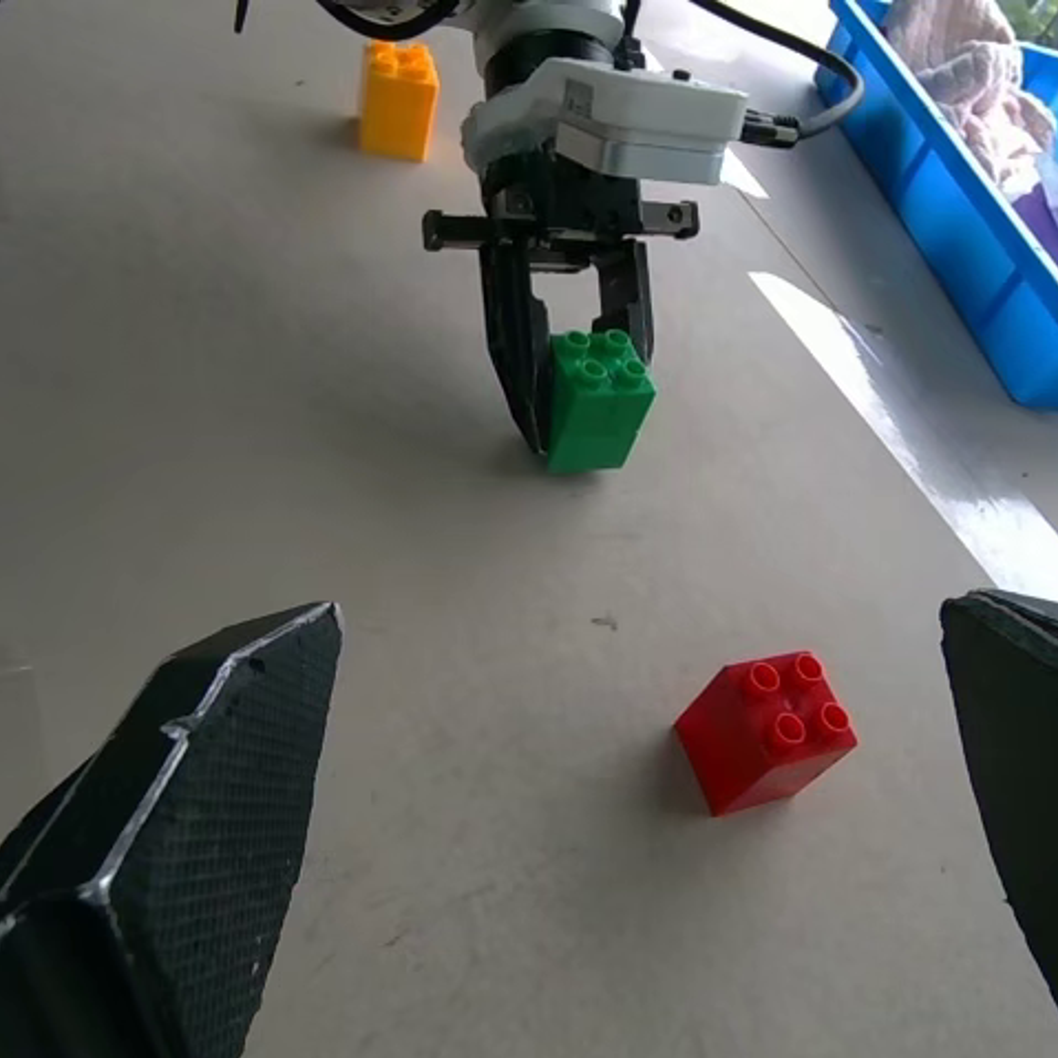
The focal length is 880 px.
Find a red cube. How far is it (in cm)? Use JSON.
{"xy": [763, 727], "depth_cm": 22.6}
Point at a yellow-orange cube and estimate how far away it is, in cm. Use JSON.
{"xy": [398, 100], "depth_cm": 36.4}
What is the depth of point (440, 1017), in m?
0.196
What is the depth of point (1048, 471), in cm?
40.9
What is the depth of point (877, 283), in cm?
47.1
